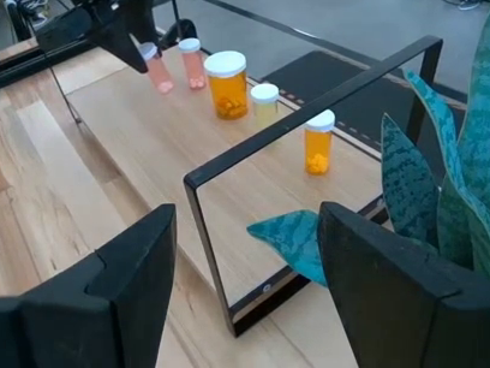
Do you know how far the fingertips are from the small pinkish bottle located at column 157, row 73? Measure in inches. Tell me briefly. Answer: Estimated at 15.6 inches.
